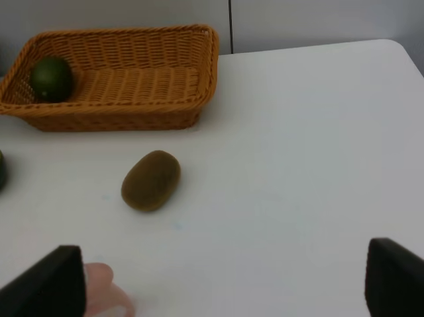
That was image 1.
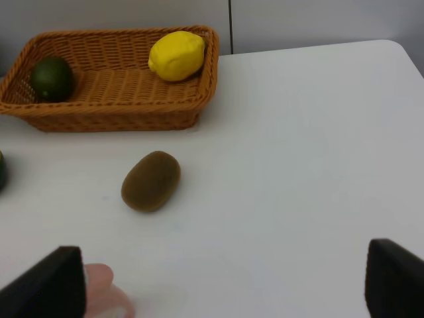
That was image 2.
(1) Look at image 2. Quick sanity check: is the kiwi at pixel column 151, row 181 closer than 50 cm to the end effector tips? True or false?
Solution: True
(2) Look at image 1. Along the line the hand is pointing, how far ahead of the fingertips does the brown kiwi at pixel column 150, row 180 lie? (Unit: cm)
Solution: 31.3
